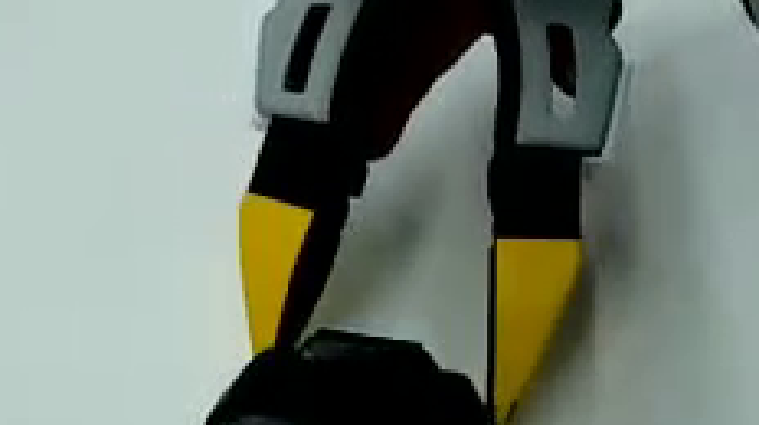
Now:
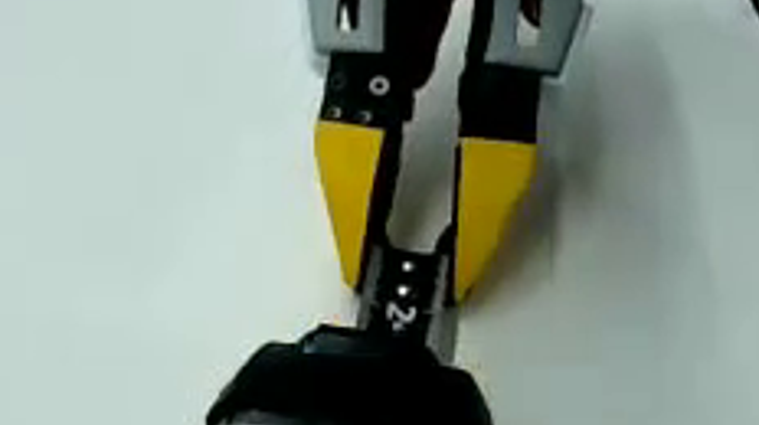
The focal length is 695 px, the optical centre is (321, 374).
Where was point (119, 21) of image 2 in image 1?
[116, 30]
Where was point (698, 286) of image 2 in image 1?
[694, 292]
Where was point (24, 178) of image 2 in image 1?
[22, 186]
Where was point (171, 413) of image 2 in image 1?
[170, 420]
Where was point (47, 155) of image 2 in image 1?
[45, 163]
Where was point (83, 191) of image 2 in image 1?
[81, 199]
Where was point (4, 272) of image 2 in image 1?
[2, 280]
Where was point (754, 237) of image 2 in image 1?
[749, 243]
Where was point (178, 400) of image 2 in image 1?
[176, 407]
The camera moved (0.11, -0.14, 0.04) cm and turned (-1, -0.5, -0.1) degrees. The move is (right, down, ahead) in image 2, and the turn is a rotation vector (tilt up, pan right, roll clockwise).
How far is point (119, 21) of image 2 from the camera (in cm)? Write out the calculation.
Match in image 1: (116, 30)
Lens distortion: too large to triangulate
Depth by eye ~ 32.0 cm
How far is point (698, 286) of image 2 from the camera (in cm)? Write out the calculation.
Match in image 1: (694, 292)
Lens distortion: too large to triangulate
Depth by eye ~ 21.1 cm
